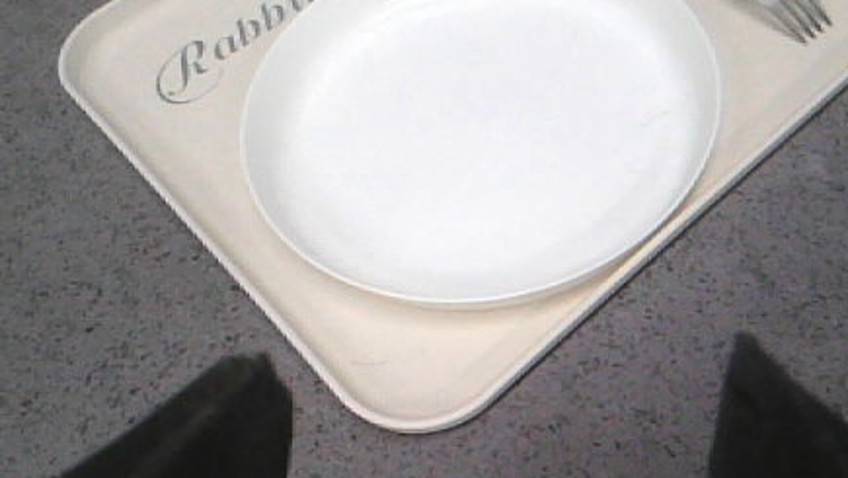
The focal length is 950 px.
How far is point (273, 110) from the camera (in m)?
0.382
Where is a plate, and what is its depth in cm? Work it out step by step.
Location: (480, 119)
Opposite edges: (244, 120), (718, 120)
Span in pixels = 718 - 244 = 474 px
Real span ~ 18.1 cm
Depth = focal length * real span / span in pixels = 950 * 18.1 / 474 = 36.3 cm
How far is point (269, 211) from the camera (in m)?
0.347
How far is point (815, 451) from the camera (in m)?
0.092
